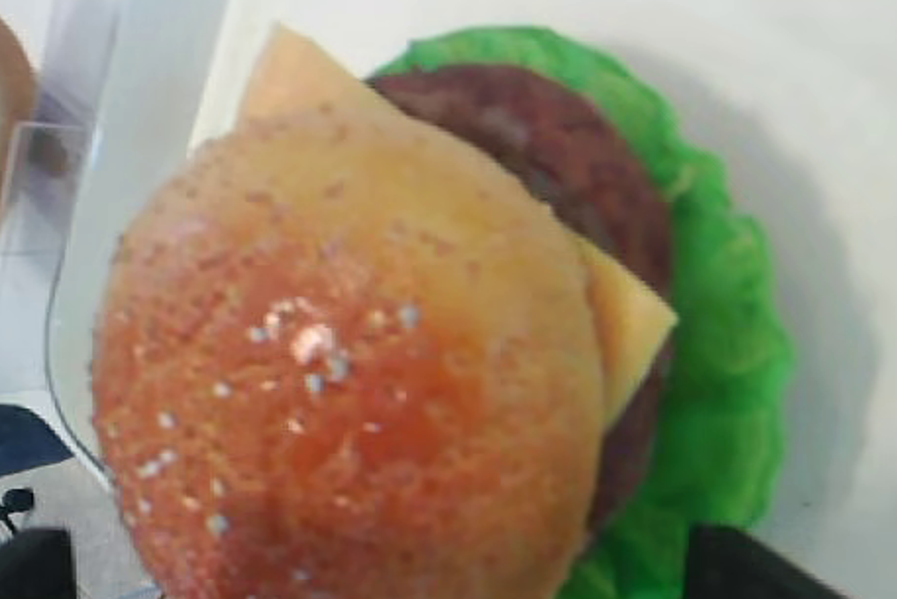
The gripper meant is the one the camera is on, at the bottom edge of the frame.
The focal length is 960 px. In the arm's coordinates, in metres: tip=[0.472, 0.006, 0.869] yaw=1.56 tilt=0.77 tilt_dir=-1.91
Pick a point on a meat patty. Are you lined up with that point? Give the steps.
Meat patty: at (525, 118)
Going straight down, the gripper lands at: (402, 578)
Error right in the picture: about -0.005 m (as if seen from straight overhead; perspective puts the point's pixel right of the landing spot)
Error up in the picture: about 0.062 m
Picture right, in the arm's axes = (cos(yaw), sin(yaw)) = (cos(1.56), sin(1.56)) = (0.011, 1.000)
Picture up, in the arm's axes = (-sin(yaw), cos(yaw)) = (-1.000, 0.011)
Move = error right * picture right + error up * picture up = -0.005 * (0.011, 1.000) + 0.062 * (-1.000, 0.011) = (-0.062, -0.004) m
Target = tip + move = (0.472, 0.006) + (-0.062, -0.004) = (0.410, 0.002) m
Length of the move = sqrt((-0.062)^2 + (-0.004)^2) = 0.062 m
Lined up (within 0.02 m)? 0.062 >= 0.02, so no
